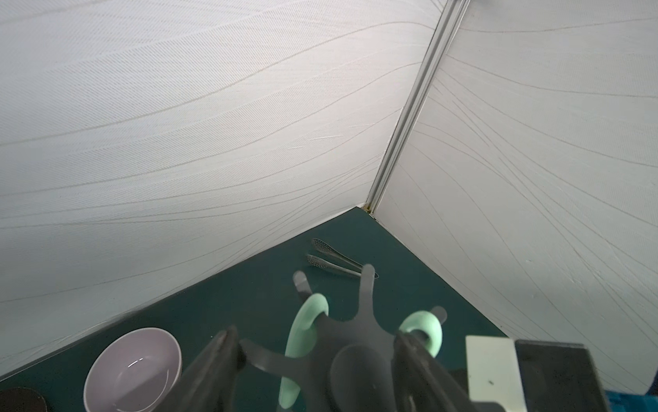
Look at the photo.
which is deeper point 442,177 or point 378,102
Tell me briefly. point 442,177
